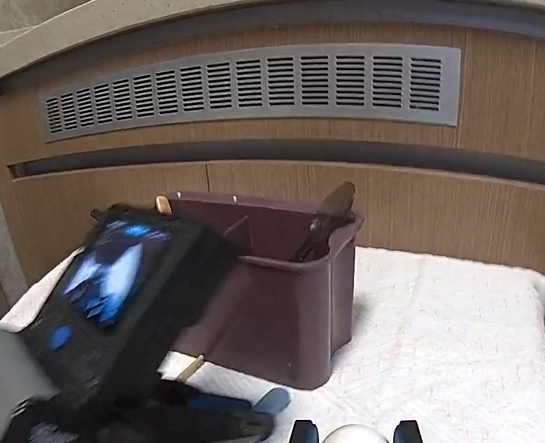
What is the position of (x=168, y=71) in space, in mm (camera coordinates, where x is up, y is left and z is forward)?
(189, 133, 503)

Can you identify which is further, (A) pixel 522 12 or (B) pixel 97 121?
(B) pixel 97 121

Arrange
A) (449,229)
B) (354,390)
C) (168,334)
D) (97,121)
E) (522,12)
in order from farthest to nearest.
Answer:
(97,121)
(449,229)
(522,12)
(354,390)
(168,334)

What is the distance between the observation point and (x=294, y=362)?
282mm

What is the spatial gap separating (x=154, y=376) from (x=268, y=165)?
37.5cm

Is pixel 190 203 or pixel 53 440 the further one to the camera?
pixel 190 203

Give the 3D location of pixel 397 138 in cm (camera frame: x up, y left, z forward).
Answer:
(9.0, -12.4, 43.0)

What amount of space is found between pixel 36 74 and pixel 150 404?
0.637 metres

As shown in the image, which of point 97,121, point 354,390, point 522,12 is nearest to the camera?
point 354,390

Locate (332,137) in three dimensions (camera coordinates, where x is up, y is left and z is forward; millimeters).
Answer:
(92, -62, 458)

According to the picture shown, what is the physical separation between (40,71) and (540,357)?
2.448ft

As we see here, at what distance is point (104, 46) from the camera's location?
0.525 meters

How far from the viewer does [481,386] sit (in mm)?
267

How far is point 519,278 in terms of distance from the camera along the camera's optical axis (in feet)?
1.297

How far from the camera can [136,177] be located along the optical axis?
586 millimetres

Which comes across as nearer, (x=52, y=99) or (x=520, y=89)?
(x=520, y=89)

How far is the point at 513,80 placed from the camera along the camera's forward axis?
14.12 inches

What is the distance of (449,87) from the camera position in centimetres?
38.9

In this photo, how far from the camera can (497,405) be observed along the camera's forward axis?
0.248m

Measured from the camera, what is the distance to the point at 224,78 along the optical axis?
48.0cm

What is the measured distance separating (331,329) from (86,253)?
6.98 inches

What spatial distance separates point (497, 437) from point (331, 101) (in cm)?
35.5
